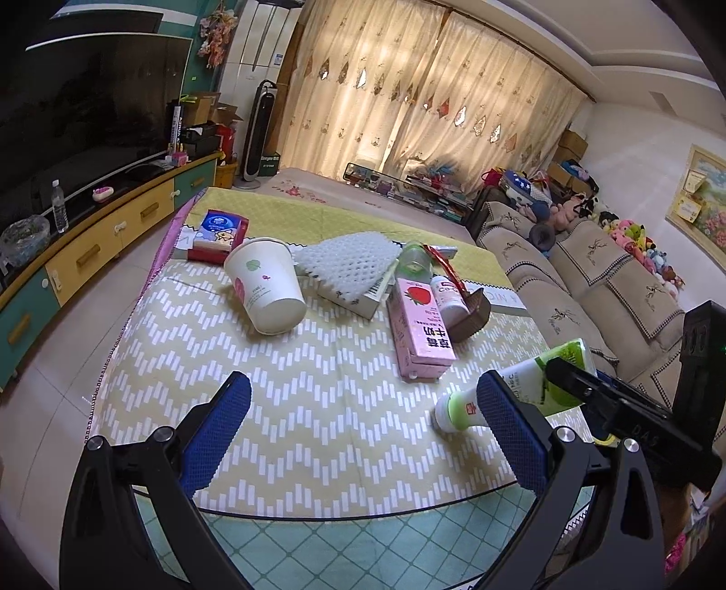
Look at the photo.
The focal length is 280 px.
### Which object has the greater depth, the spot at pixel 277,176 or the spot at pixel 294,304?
The spot at pixel 277,176 is the more distant one.

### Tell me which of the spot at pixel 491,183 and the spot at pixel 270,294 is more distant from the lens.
I think the spot at pixel 491,183.

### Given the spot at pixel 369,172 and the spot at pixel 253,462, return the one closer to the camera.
The spot at pixel 253,462, by the look of it.

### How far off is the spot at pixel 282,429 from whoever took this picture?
Its depth is about 0.206 metres.

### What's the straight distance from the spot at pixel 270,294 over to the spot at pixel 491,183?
That's roughly 2.795 metres.

